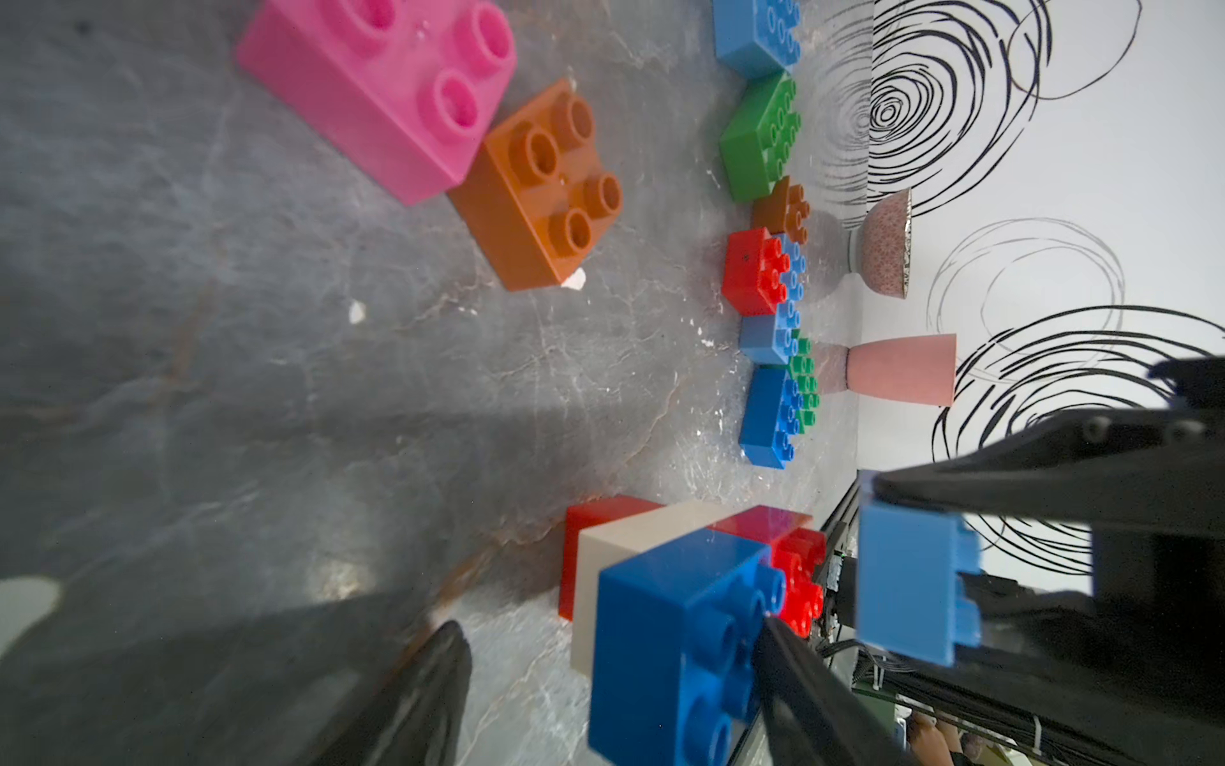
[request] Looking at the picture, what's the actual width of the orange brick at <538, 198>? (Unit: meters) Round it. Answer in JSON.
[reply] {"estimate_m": 0.04}
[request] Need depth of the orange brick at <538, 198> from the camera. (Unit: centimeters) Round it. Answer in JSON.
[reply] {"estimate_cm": 9}
